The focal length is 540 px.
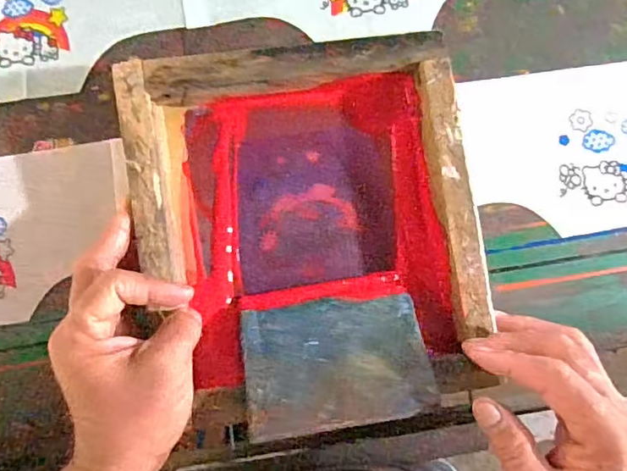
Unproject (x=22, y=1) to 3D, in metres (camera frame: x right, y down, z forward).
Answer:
(-0.248, -0.199, 0.456)

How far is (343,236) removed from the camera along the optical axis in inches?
16.47

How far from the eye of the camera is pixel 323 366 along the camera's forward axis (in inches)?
14.36

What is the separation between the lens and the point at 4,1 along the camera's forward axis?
45.5 cm

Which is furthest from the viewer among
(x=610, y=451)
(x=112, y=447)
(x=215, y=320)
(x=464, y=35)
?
(x=464, y=35)

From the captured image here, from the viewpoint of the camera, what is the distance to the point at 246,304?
16.09 inches

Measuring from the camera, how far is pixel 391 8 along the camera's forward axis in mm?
452

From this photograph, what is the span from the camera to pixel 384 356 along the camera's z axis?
1.194ft

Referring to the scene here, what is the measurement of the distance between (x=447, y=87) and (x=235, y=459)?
30.2 centimetres

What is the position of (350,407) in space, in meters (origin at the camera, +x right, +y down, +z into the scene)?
(0.024, 0.111, 0.347)

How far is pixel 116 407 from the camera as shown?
0.32 meters

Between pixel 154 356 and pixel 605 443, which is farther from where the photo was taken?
pixel 154 356

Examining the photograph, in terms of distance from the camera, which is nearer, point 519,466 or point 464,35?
point 519,466

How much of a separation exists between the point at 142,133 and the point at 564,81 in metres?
0.34

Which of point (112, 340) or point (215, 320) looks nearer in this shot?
point (112, 340)

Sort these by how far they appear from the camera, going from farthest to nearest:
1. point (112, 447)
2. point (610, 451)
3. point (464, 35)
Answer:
point (464, 35)
point (112, 447)
point (610, 451)

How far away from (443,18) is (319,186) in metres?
0.18

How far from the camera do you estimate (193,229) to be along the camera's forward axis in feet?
1.36

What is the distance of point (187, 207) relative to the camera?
0.41m

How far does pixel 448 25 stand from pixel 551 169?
147 mm

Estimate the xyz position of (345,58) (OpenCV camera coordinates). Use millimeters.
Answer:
(23, -127, 385)

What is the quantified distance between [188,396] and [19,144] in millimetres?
263

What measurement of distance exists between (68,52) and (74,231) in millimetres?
151
